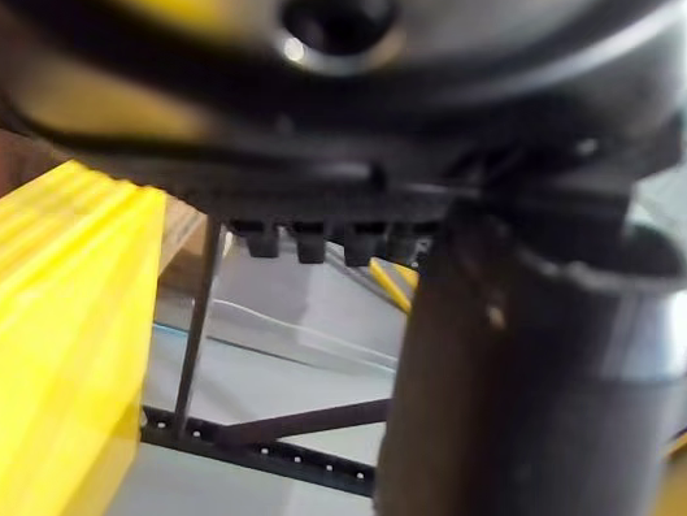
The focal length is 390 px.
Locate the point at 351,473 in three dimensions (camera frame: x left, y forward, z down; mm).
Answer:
(-14, 623, 366)

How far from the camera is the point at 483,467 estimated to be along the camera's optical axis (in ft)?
0.155

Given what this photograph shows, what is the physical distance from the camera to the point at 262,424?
22.76 inches

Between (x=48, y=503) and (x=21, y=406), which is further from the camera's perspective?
(x=48, y=503)

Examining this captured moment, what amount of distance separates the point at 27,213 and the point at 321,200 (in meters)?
0.227

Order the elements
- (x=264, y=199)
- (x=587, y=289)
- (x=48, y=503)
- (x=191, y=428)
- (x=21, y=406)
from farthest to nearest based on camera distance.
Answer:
(x=191, y=428) > (x=48, y=503) > (x=21, y=406) > (x=264, y=199) > (x=587, y=289)

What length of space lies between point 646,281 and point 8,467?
31.9 cm

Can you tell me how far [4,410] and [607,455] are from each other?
10.65 inches

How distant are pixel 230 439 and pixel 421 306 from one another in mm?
626

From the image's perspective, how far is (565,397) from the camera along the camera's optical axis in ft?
0.138

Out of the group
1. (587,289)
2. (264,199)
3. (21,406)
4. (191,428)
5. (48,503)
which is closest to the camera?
(587,289)

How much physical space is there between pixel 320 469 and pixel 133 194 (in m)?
0.539

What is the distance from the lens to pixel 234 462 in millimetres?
582

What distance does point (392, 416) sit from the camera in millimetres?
66

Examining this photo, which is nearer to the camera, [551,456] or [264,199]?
[551,456]

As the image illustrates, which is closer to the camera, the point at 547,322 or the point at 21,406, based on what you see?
the point at 547,322

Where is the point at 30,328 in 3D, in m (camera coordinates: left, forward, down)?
(0.168, 0.204, 0.038)

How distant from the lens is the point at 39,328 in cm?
21.2

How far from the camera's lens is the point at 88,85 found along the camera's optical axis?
0.050 meters

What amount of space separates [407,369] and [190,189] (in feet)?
0.151

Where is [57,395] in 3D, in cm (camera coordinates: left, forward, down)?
(19.7, 25.7, 9.5)

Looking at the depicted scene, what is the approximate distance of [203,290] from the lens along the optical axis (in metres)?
0.427

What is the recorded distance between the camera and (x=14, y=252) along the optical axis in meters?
0.192
